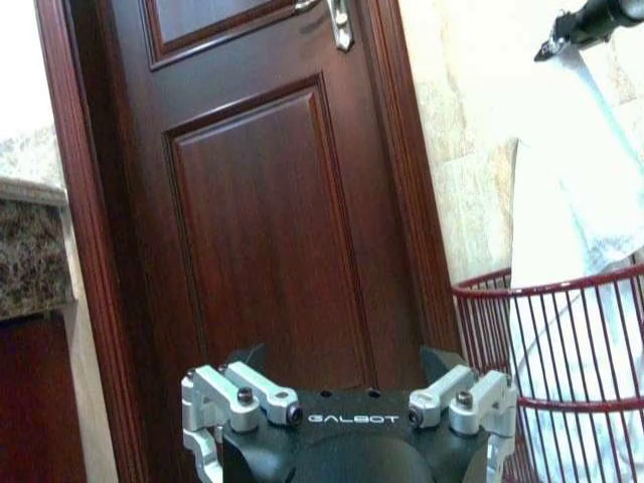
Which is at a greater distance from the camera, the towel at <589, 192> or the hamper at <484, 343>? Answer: hamper
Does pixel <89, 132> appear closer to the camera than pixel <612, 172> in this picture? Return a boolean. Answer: false
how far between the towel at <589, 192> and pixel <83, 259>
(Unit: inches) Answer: 40.4
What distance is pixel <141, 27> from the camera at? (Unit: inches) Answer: 34.5
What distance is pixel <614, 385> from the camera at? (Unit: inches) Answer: 19.1
